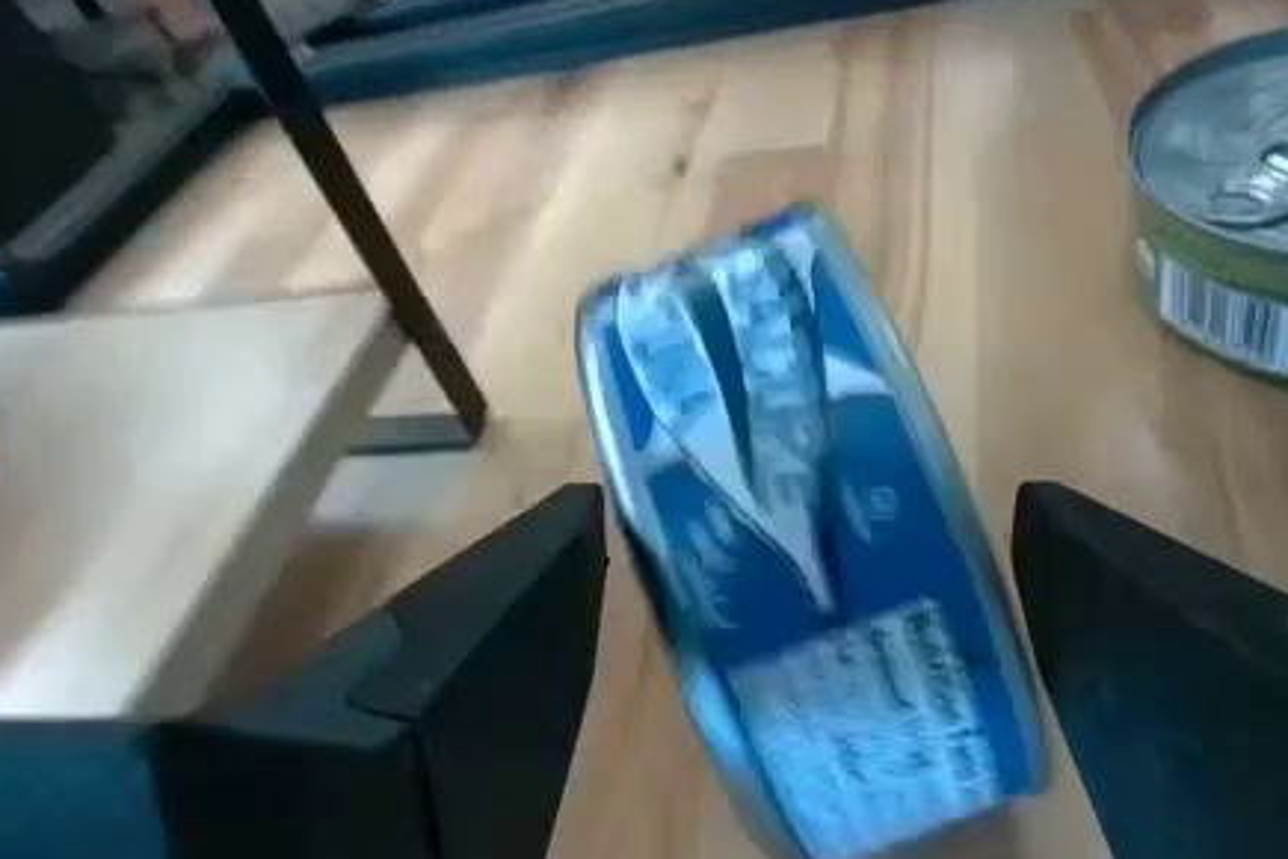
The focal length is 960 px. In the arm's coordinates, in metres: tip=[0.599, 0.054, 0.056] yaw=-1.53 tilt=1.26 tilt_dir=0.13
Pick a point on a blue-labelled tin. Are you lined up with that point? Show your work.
Blue-labelled tin: pixel (803, 576)
Spot straight below the gripper: (823, 531)
Gap right in the picture ~ -0.001 m
Gap up in the picture ~ -0.013 m
Picture right, in the arm's axes = (cos(yaw), sin(yaw)) = (cos(-1.53), sin(-1.53)) = (0.041, -0.999)
Picture up, in the arm's axes = (-sin(yaw), cos(yaw)) = (0.999, 0.041)
Move = gap right * picture right + gap up * picture up = -0.001 * (0.041, -0.999) + (-0.013) * (0.999, 0.041) = (-0.013, 0.000) m
New position = tip + move = (0.599, 0.054) + (-0.013, 0.000) = (0.586, 0.054) m
Length of the move = sqrt((-0.013)**2 + 0.000**2) = 0.013 m
Lined up (within 0.02 m)? 0.013 < 0.02, so yes
